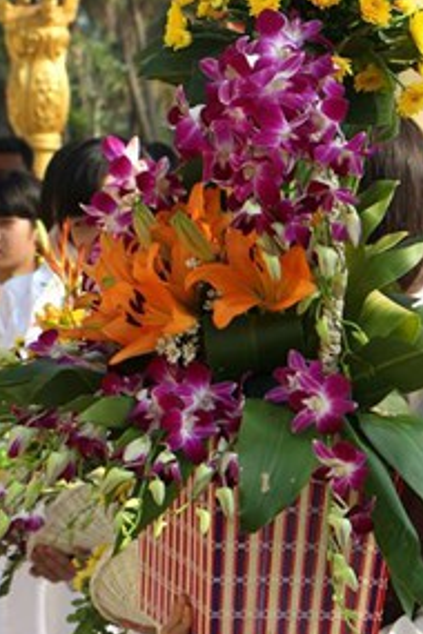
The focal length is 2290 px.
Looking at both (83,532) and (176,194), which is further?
(83,532)

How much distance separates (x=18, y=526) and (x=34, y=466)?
48 centimetres

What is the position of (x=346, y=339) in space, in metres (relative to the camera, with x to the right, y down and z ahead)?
(0.17, 0.03, 2.90)

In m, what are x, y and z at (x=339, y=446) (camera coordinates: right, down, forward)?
(0.16, 0.16, 2.80)

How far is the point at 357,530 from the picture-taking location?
2870 mm

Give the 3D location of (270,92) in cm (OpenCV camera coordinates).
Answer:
(7, -28, 284)

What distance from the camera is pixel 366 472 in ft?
9.26

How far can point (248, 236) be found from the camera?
2.86 metres

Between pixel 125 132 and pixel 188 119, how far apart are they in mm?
55948

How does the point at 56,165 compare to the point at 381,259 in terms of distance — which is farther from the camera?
the point at 56,165

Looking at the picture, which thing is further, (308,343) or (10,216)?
(10,216)

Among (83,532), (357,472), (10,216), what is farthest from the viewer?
(10,216)

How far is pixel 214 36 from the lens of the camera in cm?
322

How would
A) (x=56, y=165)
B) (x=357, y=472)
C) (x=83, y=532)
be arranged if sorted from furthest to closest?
(x=56, y=165) → (x=83, y=532) → (x=357, y=472)

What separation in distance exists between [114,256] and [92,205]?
0.09m

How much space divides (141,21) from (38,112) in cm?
4475

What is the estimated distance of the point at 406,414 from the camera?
288 centimetres

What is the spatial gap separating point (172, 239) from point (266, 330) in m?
0.19

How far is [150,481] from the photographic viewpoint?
2.86 metres

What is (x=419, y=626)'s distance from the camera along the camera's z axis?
2985 millimetres

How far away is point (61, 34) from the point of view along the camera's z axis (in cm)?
1411

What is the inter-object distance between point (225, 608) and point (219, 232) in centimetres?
48

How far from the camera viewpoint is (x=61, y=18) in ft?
46.2
